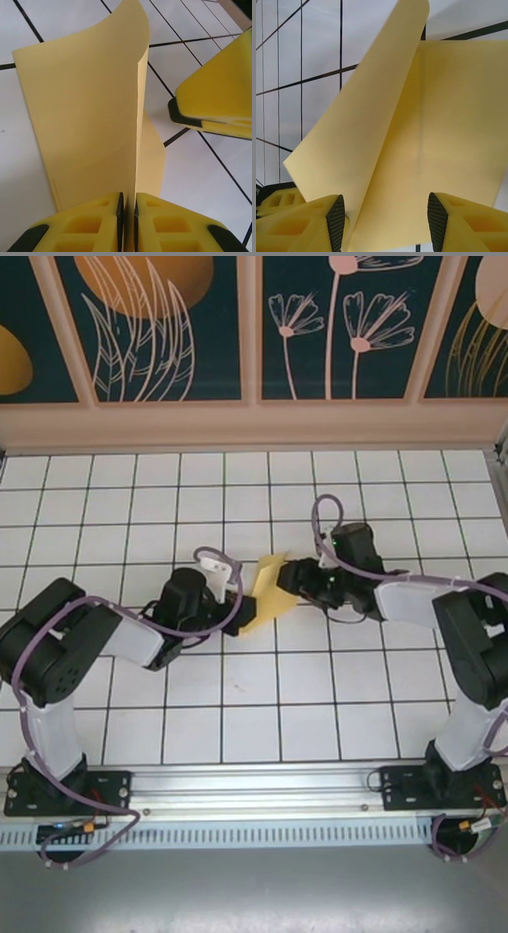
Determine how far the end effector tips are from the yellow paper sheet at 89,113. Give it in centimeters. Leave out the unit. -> 7.6
